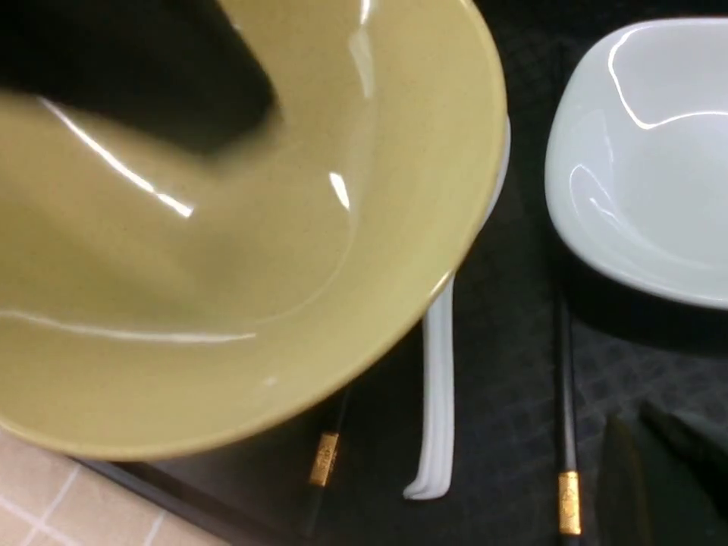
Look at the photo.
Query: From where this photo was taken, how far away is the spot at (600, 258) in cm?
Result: approx. 24.1 centimeters
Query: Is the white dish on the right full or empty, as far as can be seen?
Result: The visible part of the white dish is empty.
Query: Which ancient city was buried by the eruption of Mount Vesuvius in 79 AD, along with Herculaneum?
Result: Pompeii
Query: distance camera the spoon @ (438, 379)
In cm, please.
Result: approx. 26.8 centimeters
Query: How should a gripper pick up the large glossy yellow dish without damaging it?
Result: Gently, by its rim
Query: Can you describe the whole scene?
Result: A large glossy yellow bowl sits at the left and a white dish sits at the right, both over a dark textured surface. A white spoon and dark sticks with gold bands lie around them. A pale tiled pattern shows in the lower left corner, and dark blurry shapes intrude at the upper left and lower right.
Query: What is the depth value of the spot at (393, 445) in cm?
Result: approx. 26.3 centimeters
